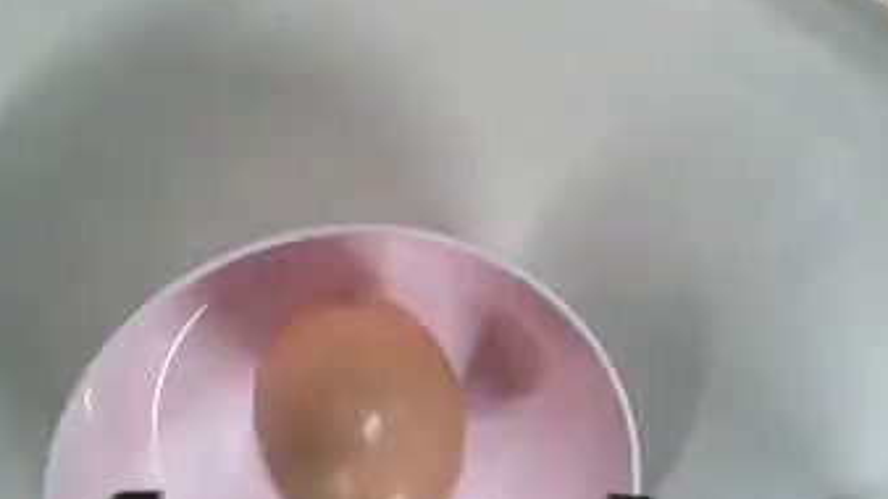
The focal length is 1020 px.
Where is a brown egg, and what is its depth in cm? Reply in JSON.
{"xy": [361, 416], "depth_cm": 19.7}
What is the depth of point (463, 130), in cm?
23.6
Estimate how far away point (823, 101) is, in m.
0.249
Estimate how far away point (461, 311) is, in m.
0.236
